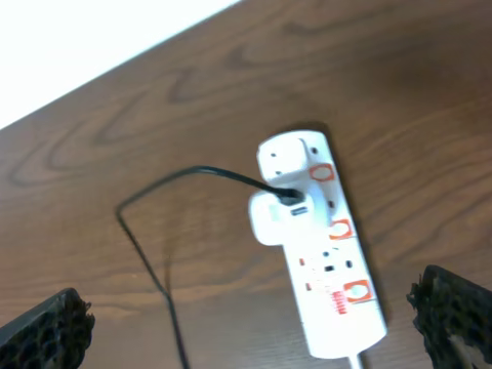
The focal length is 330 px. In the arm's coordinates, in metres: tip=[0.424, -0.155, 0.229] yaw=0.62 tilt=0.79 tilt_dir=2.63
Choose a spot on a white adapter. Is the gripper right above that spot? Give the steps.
White adapter: pixel (309, 226)
Spot straight below the gripper: (338, 285)
Gap right in the image ≈ -0.016 m
Gap up in the image ≈ 0.048 m
Image right, in the arm's axes = (cos(yaw), sin(yaw)) = (cos(0.62), sin(0.62)) = (0.814, 0.581)
Image up, in the arm's axes = (-sin(yaw), cos(yaw)) = (-0.581, 0.814)
Move = gap right × image right + gap up × image up = -0.016 × (0.814, 0.581) + 0.048 × (-0.581, 0.814) = (-0.041, 0.030) m
Goal = tip + move = (0.424, -0.155) + (-0.041, 0.030) = (0.383, -0.125) m
Length of the move = √((-0.041)² + 0.030²) = 0.051 m
Lined up (within 0.02 m)? 0.051 ≥ 0.02, so no
